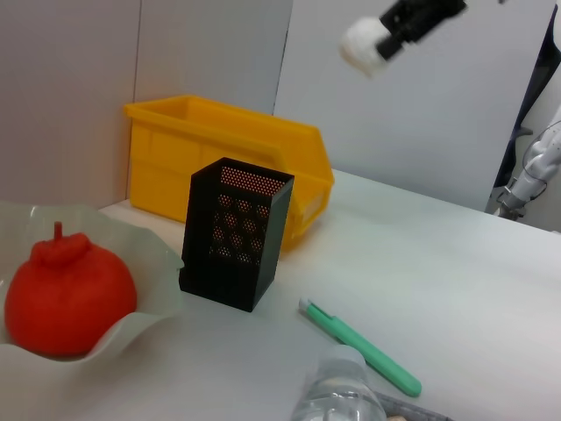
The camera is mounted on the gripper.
> From the camera's point of view, is the pen holder near (235, 235) or the spot at (197, 397) farther away?
the pen holder near (235, 235)
> How far does the trash can near (220, 149) lie from the point of view of this shot in mm?
559 millimeters
> Identify whichever of the spot at (539, 112) and the spot at (543, 31) lies farther from the camera.
the spot at (539, 112)
> Nearer to camera: the spot at (552, 319), or the spot at (339, 146)?
the spot at (552, 319)
> Depth to the spot at (343, 397), please. Answer in mm.
297 millimeters
> How far is it from the pen holder near (235, 235) over to the trash can near (220, 149) in mm?
143 millimeters
> Please tell me the depth of the spot at (51, 123) as seen from the camera. Answer in mm.
509 millimeters
> How much is the distance from the spot at (552, 319) to the spot at (543, 31) in mm?
477 millimeters
